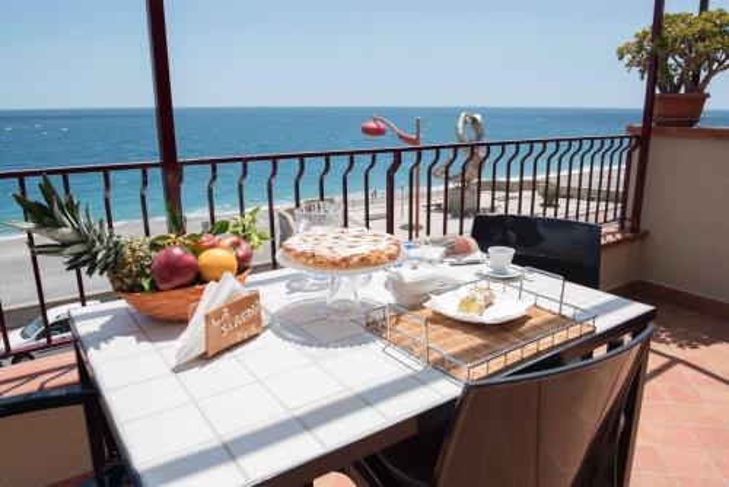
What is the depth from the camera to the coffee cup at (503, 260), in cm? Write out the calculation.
Opposite edges: (501, 246), (501, 275)
True size across the view ≈ 9.4 cm
Apparent size = 275 - 246 = 29 px
Focal length ≈ 500 px
Distance from the camera = focal length · true size / apparent size = 500 · 9.4 / 29 = 162.1 cm
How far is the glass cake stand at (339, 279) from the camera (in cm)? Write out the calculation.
Opposite edges: (276, 255), (403, 257)
True size across the view ≈ 35.2 cm
Apparent size = √((403 - 276)² + (257 - 255)²) = 127 px
Distance from the camera = focal length · true size / apparent size = 500 · 35.2 / 127 = 138.6 cm
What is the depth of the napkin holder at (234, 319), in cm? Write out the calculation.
Opposite edges: (257, 290), (206, 357)
True size across the view ≈ 19.1 cm
Apparent size = √((257 - 206)² + (357 - 290)²) = 84 px
Distance from the camera = focal length · true size / apparent size = 500 · 19.1 / 84 = 113.7 cm
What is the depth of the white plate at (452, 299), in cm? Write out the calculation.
Opposite edges: (424, 304), (533, 304)
True size across the view ≈ 28.1 cm
Apparent size = 533 - 424 = 109 px
Distance from the camera = focal length · true size / apparent size = 500 · 28.1 / 109 = 128.9 cm
